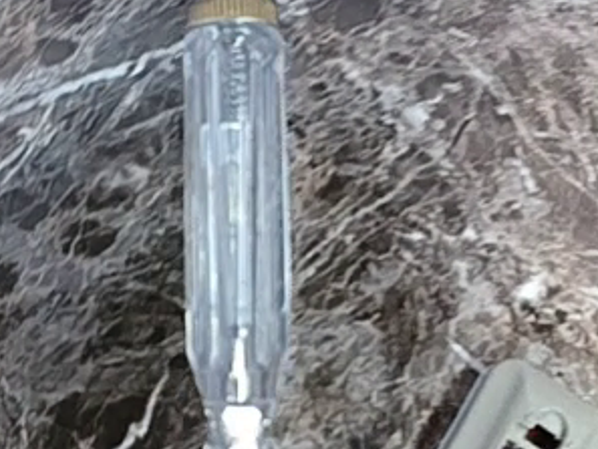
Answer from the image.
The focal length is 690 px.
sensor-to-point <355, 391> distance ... 22.1 cm
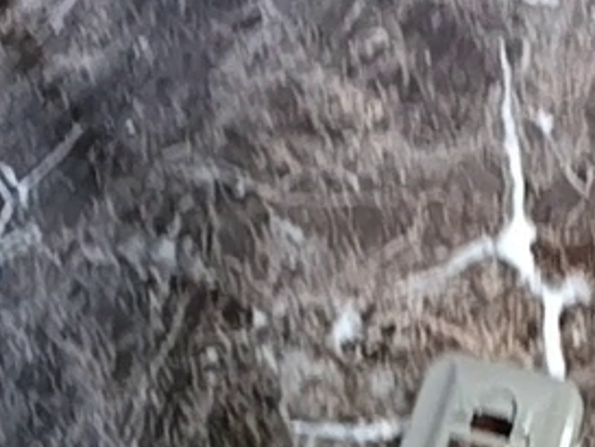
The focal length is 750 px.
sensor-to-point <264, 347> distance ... 25.4 cm
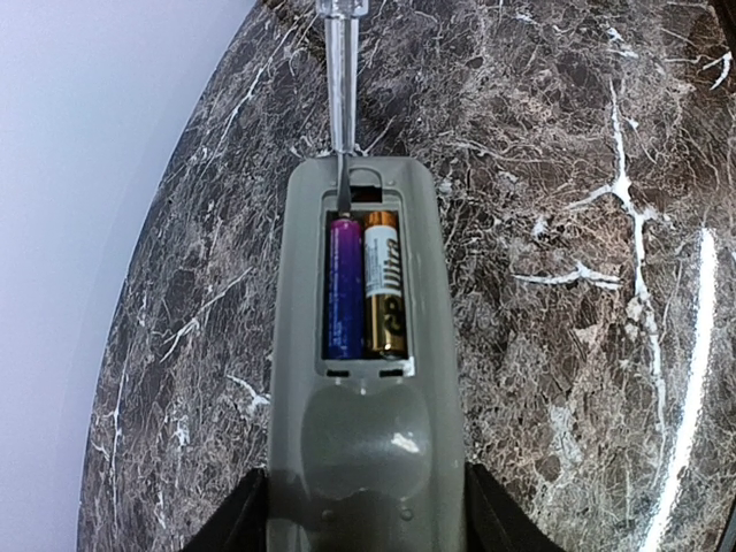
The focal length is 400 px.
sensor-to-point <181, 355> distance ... 39.8 cm
